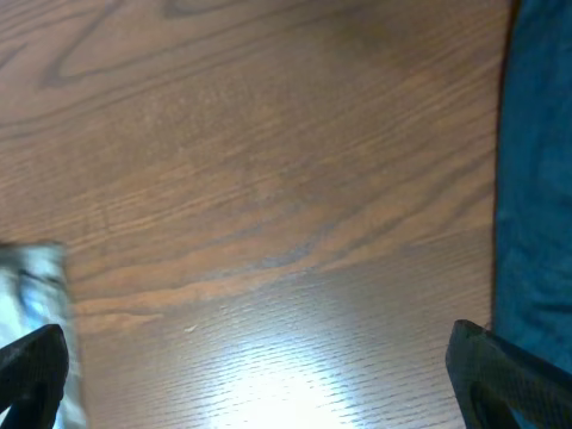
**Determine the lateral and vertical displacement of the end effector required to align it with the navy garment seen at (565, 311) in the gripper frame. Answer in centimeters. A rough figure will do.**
right 21 centimetres; down 10 centimetres

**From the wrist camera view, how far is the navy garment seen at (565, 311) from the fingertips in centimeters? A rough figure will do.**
27 centimetres

